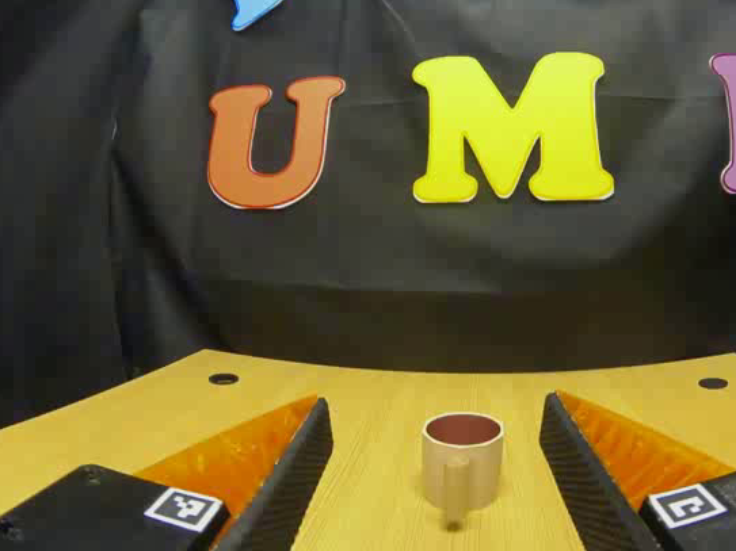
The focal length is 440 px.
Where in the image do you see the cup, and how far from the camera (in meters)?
[462,460], 0.321 meters

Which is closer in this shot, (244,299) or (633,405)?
(633,405)

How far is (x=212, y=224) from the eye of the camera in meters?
0.817

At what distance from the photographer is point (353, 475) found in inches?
17.28

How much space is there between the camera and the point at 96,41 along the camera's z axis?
0.706m

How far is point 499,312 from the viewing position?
0.700 m

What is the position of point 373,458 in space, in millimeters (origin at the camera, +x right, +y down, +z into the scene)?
(-2, 249, 478)

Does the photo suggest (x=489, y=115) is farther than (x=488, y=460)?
Yes

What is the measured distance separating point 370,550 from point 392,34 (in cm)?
88.5

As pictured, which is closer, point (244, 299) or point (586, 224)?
point (586, 224)

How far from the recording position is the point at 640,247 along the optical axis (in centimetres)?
61.0

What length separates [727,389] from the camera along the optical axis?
488 millimetres

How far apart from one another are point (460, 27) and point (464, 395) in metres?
0.735

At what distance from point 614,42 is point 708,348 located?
26.98 inches

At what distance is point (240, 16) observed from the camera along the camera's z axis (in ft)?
2.609

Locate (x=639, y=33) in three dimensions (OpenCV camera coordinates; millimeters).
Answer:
(483, -499, 557)

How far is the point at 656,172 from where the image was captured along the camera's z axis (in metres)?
0.582

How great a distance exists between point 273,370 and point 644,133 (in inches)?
32.00
